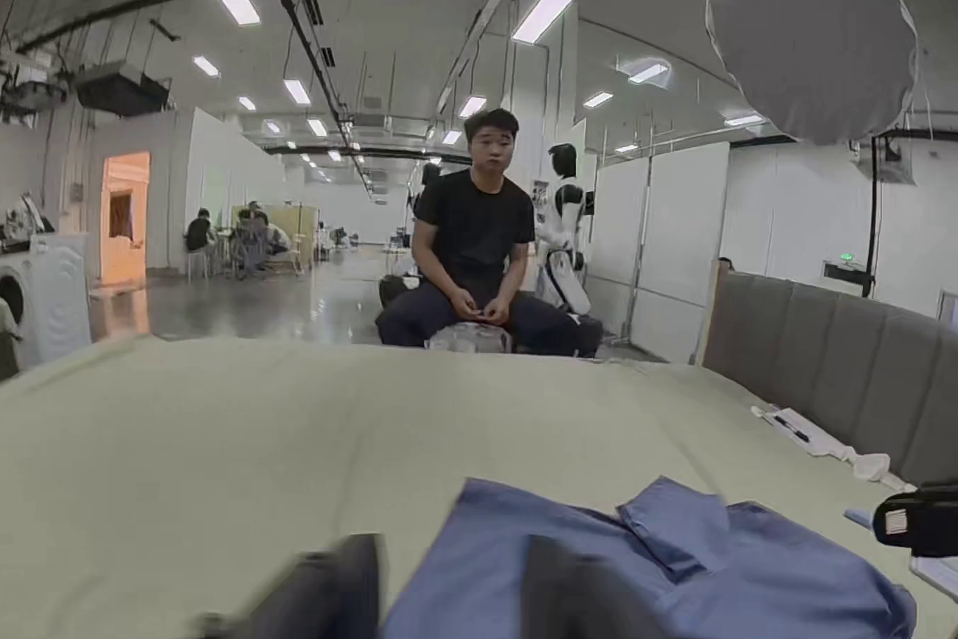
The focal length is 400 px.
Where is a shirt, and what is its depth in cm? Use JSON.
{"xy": [477, 226], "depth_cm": 150.4}
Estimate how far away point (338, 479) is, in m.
0.469
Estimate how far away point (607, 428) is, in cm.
69.3
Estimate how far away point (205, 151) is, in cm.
524.5
